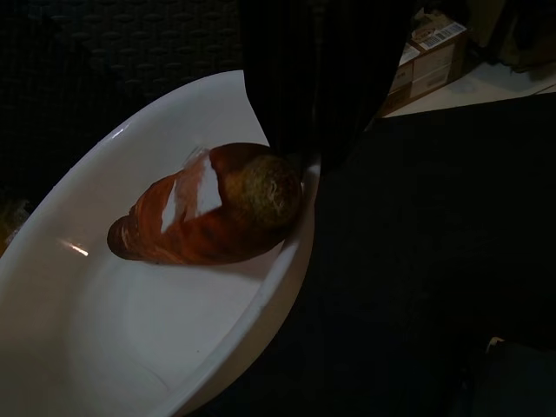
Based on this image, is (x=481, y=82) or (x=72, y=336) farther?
(x=481, y=82)

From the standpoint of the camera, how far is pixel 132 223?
15.9 centimetres

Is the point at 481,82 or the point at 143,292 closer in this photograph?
the point at 143,292

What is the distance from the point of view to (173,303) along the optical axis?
0.529 feet

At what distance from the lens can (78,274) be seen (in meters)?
0.193

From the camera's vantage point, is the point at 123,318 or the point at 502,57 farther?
the point at 502,57

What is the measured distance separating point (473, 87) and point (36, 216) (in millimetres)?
696

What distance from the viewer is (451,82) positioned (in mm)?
625

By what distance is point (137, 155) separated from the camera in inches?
7.88

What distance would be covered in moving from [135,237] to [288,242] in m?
0.089

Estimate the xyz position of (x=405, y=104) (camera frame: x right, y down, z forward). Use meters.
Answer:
(0.227, -0.179, 0.631)

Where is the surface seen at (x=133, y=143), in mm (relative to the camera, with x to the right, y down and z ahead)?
(-82, -34, 198)

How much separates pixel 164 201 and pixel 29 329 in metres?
0.098

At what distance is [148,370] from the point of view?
146 millimetres

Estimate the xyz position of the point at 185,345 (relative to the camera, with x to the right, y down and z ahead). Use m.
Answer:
(-0.039, 0.058, 0.146)

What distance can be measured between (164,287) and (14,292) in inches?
3.04

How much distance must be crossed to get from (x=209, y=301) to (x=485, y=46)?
697 millimetres

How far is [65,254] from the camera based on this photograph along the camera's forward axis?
194mm

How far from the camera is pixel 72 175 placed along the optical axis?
20.0cm

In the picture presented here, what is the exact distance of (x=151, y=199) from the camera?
0.497 ft

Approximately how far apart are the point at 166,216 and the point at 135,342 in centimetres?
6.3
